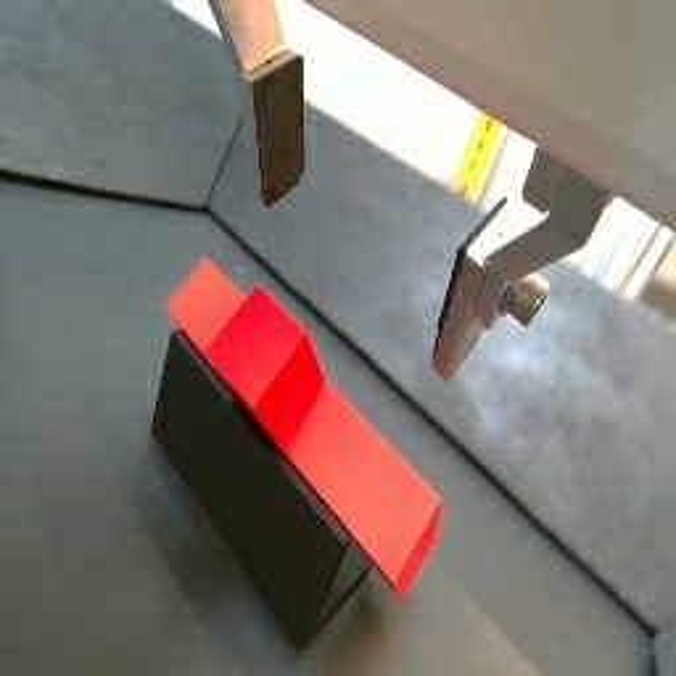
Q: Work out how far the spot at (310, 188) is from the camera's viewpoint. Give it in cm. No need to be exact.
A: 53 centimetres
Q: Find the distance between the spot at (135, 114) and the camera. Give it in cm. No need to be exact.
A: 47 centimetres
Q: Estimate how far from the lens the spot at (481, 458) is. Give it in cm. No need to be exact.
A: 36 centimetres
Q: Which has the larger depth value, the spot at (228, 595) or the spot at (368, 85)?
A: The spot at (368, 85)
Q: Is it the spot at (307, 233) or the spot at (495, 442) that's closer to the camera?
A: The spot at (495, 442)
